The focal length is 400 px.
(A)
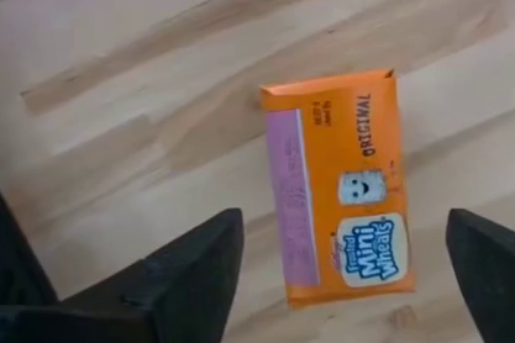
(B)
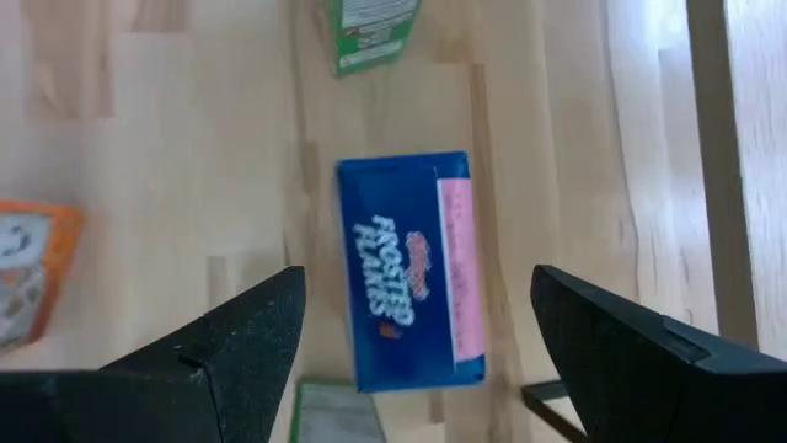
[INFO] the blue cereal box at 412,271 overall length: 69 mm
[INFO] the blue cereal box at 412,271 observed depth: 116 mm
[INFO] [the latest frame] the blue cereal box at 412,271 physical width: 39 mm
